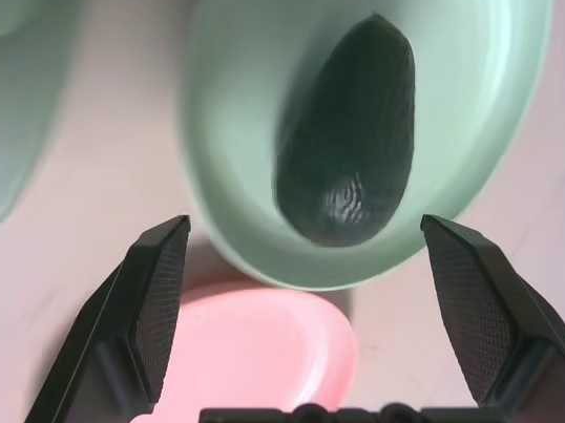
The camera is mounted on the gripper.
The spot at pixel column 503, row 384 vs the spot at pixel column 3, row 280, which is nearer the lens?
The spot at pixel column 503, row 384
Would you say the mint green plate located at column 487, row 112 lies more than 90 mm from where the camera is? (Y/N)
Y
What's the distance to the spot at pixel column 447, row 48 from the camera position?
185 mm
If I'm looking through this camera, how far away is the spot at pixel column 283, row 63?
162 mm
What's the camera depth reading for the spot at pixel column 122, row 214?
165 mm
What's the camera depth reading for the spot at pixel column 211, row 217?
184 mm
